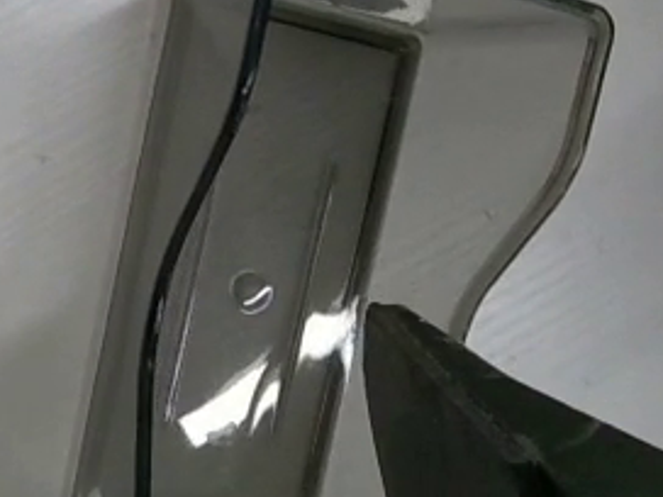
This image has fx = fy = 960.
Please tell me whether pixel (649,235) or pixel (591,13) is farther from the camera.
Pixel (649,235)

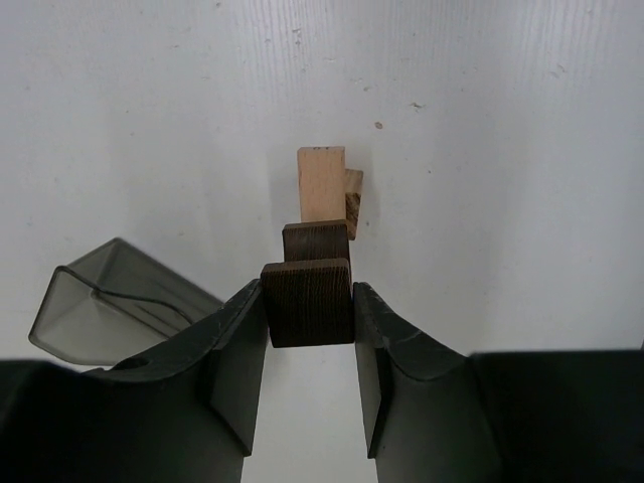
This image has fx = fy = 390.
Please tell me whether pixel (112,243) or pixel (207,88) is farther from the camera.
Pixel (112,243)

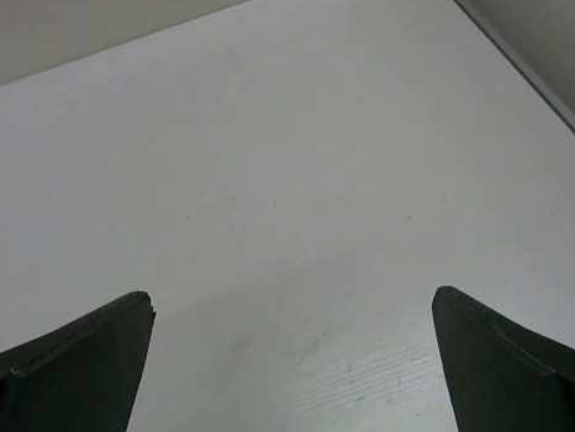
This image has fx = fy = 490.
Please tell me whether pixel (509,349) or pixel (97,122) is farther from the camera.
Pixel (97,122)

